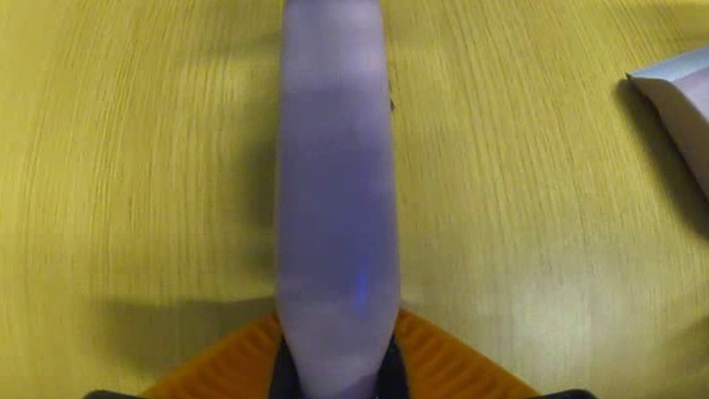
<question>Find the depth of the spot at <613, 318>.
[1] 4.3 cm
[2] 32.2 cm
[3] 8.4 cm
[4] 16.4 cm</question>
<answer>4</answer>
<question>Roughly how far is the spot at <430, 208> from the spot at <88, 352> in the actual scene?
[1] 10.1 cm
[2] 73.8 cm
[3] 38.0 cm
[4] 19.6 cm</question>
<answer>4</answer>
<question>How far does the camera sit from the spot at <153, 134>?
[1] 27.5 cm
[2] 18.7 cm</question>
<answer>2</answer>
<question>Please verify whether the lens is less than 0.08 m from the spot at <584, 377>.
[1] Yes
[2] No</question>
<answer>2</answer>
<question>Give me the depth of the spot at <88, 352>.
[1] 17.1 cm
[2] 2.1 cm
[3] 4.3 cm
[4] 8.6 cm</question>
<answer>1</answer>
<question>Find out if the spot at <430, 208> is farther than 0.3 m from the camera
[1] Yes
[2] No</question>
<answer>2</answer>
